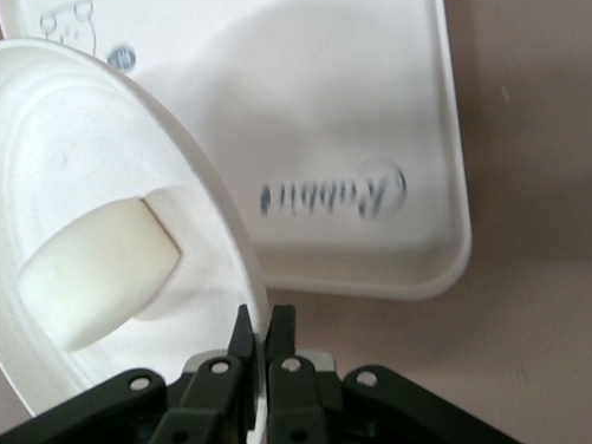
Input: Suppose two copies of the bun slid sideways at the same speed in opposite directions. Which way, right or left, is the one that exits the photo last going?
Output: Right
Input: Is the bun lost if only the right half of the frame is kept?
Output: Yes
